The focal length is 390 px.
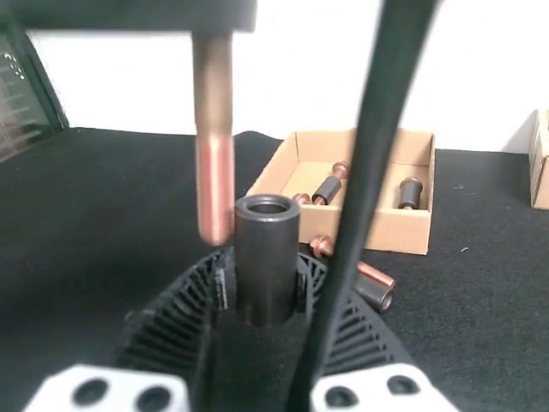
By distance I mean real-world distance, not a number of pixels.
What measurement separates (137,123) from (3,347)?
1.246 ft

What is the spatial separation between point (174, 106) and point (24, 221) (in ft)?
0.775

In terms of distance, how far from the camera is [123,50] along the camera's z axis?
525 millimetres

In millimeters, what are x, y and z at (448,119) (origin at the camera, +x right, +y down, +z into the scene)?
(170, -90, 403)

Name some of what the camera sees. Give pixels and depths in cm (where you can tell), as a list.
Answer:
- black cable [361, 215]
- black sleeve [266, 253]: 10.7 cm

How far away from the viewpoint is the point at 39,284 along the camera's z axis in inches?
13.58

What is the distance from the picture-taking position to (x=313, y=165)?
431 millimetres

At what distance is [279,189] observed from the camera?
0.392 m

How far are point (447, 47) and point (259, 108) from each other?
224 millimetres

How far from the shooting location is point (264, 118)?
49.4 cm

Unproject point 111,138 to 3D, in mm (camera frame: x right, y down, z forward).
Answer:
(-269, -105, 604)

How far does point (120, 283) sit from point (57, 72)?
1.447 feet

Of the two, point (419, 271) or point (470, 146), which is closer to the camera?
point (419, 271)

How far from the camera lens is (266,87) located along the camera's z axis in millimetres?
469

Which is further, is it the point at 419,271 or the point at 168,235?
the point at 168,235

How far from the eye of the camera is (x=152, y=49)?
0.505m

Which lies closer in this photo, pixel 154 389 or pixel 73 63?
pixel 154 389

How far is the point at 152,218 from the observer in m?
0.398
